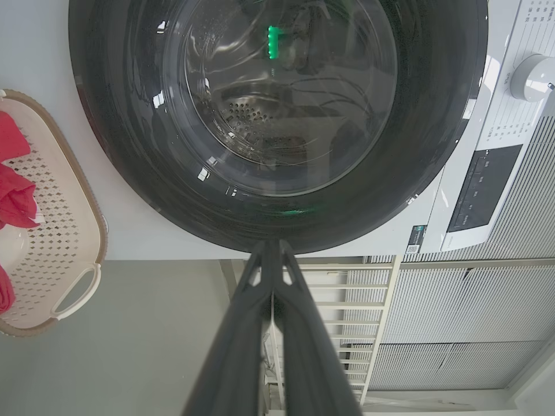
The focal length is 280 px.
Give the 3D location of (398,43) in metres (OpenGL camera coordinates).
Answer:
(0.143, 0.195, -0.327)

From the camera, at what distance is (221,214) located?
0.447m

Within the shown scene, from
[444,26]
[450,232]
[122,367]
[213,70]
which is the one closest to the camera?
[444,26]

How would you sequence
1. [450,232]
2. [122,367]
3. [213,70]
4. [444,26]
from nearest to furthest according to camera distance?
[444,26] → [213,70] → [450,232] → [122,367]

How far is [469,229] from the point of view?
526 mm

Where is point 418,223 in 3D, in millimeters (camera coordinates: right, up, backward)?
(245, -28, -497)

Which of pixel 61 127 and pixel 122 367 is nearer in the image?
pixel 61 127

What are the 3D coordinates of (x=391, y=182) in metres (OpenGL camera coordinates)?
(0.161, 0.036, -0.403)

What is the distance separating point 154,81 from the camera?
14.50 inches

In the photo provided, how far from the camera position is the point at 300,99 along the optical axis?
0.414 meters

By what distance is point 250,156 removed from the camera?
0.456 metres

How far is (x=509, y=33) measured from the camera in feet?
1.108

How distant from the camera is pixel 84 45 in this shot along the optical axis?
0.316m

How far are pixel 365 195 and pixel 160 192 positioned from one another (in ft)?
0.998

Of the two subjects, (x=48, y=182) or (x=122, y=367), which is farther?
(x=122, y=367)

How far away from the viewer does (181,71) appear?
1.274 feet

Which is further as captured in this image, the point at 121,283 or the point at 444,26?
the point at 121,283

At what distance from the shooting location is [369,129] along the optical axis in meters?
0.397

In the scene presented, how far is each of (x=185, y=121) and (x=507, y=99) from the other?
1.522 feet

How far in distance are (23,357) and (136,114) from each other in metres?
0.466

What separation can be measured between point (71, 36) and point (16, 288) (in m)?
0.373

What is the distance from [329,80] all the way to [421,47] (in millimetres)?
121

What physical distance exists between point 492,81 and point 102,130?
0.528 metres
